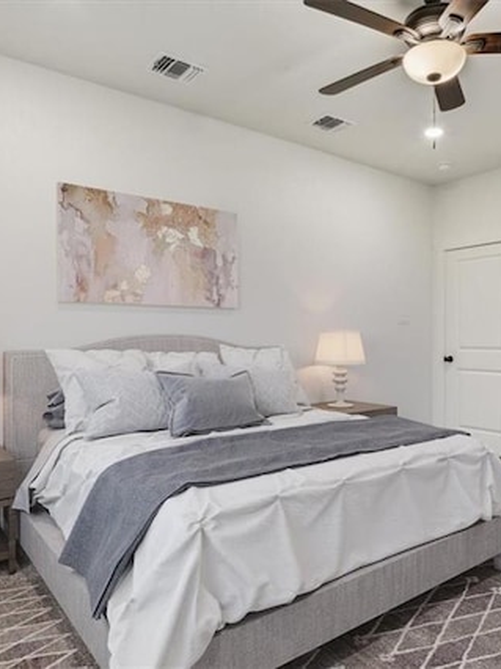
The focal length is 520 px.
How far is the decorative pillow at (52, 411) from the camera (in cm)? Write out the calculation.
Edges: (56, 389), (55, 429)
Actual span ≈ 23.0 cm
Span in the image = √((56 - 55)² + (429 - 389)²) = 40 px
Depth = focal length · actual span / span in the image = 520 · 23.0 / 40 = 299.0 cm
